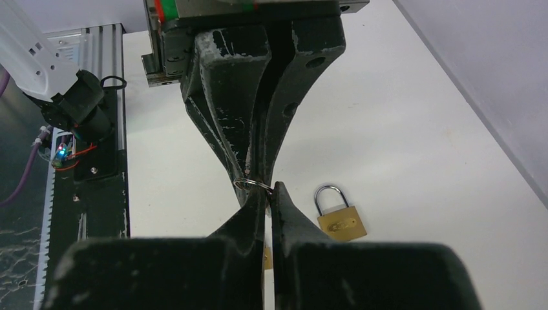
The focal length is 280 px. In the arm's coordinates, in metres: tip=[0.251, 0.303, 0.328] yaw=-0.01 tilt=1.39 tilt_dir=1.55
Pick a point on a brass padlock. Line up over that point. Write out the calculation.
Brass padlock: at (341, 224)
Going straight down, the gripper lands at: (262, 267)
Error right in the picture ≈ 0.126 m
Error up in the picture ≈ 0.063 m
Picture right, in the arm's axes = (cos(yaw), sin(yaw)) = (cos(-0.01), sin(-0.01)) = (1.000, -0.010)
Picture up, in the arm's axes = (-sin(yaw), cos(yaw)) = (0.010, 1.000)
Move = error right × picture right + error up × picture up = 0.126 × (1.000, -0.010) + 0.063 × (0.010, 1.000) = (0.127, 0.062) m
Target = tip + move = (0.251, 0.303) + (0.127, 0.062) = (0.378, 0.365) m
Length of the move = √(0.127² + 0.062²) = 0.141 m
Lined up to begin with (within 0.02 m)? 0.141 ≥ 0.02, so no
